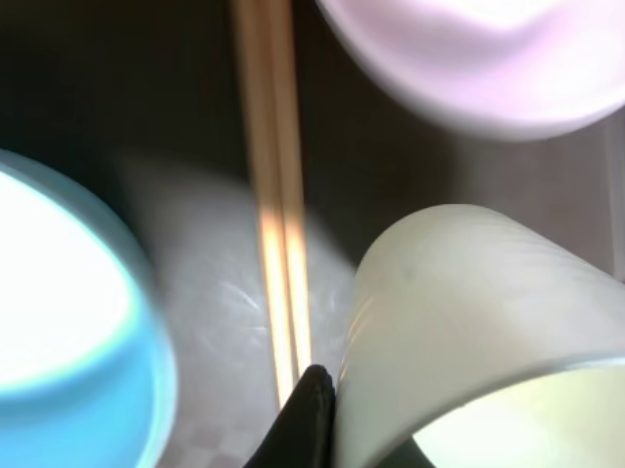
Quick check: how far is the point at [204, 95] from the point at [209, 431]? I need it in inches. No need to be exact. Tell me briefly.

My estimate is 5 inches.

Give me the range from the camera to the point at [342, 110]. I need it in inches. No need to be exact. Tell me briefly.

It's about 6 inches away.

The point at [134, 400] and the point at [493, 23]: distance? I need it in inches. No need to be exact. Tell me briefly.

roughly 7 inches

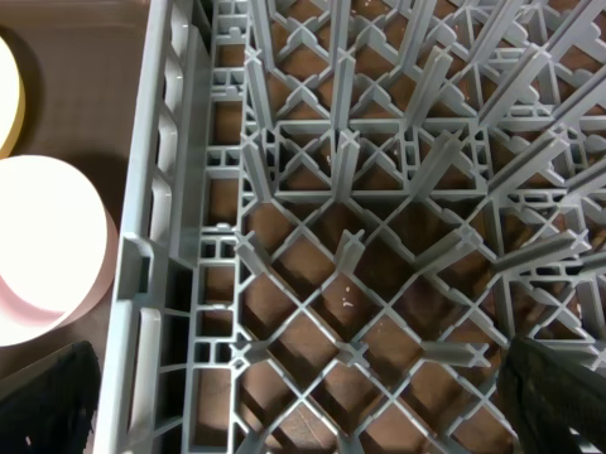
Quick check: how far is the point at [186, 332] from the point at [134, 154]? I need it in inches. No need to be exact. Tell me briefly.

My estimate is 5 inches.

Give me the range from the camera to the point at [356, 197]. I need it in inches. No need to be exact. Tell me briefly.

It's about 11 inches away.

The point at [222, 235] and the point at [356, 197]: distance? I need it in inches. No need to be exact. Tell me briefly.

roughly 4 inches

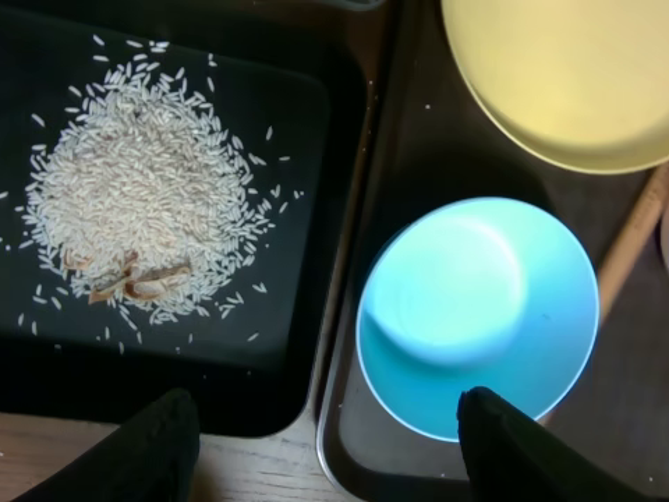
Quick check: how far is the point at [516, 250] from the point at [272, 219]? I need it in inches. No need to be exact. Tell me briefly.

My estimate is 5 inches.

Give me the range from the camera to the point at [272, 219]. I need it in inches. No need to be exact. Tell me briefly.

It's about 9 inches away.

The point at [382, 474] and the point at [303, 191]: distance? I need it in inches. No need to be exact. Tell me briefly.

roughly 7 inches

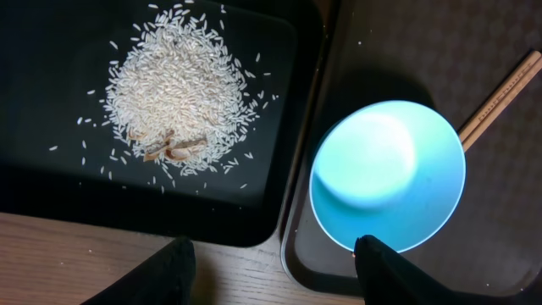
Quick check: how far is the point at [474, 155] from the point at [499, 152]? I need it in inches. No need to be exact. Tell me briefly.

My estimate is 1 inch.

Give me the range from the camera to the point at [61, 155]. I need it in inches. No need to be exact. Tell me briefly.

It's about 9 inches away.

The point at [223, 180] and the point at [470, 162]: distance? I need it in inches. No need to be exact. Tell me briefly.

roughly 9 inches

